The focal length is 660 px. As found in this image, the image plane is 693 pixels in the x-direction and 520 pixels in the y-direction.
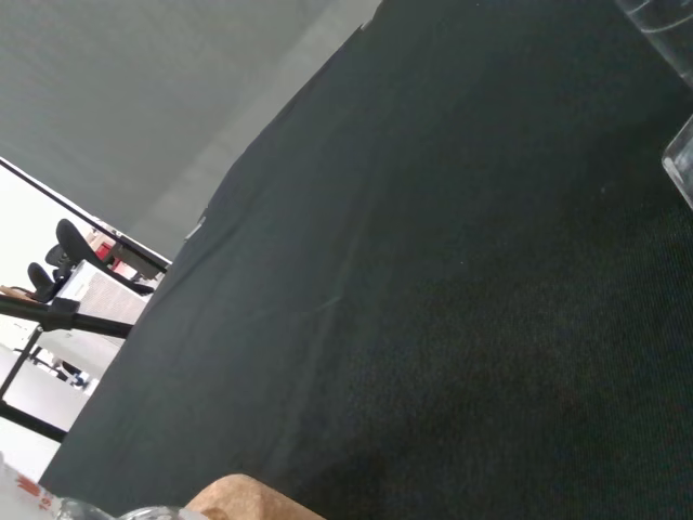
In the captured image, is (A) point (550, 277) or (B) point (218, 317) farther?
(B) point (218, 317)

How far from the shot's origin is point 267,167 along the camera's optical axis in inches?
27.53

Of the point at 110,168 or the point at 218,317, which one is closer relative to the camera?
the point at 218,317

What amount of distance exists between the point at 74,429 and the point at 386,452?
0.549m

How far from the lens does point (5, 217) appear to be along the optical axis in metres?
5.363

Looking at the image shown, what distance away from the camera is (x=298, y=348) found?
0.301 m

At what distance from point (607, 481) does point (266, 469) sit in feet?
0.495

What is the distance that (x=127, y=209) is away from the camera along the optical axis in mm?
2103

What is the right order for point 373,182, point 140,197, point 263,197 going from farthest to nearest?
point 140,197 → point 263,197 → point 373,182

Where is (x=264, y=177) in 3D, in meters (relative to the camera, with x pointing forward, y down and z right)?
(0.679, -0.086, -0.087)

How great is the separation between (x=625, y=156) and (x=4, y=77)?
6.521 ft

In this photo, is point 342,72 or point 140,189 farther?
point 140,189

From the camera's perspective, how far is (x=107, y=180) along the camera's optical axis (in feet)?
6.628

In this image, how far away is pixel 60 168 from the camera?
202.4cm

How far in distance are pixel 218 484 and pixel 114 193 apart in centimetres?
200.5

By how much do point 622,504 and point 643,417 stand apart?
0.69 inches

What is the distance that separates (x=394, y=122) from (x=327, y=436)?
0.771 ft

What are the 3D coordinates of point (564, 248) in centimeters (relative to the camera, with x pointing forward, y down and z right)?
(18.4, -0.3, 6.0)

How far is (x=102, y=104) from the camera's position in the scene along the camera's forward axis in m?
1.831

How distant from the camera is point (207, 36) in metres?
1.639

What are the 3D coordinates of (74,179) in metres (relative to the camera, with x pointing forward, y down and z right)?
(2.046, -0.252, -0.843)

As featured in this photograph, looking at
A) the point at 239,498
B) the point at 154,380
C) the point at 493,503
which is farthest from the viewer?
the point at 154,380

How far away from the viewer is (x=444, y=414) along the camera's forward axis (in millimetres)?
180
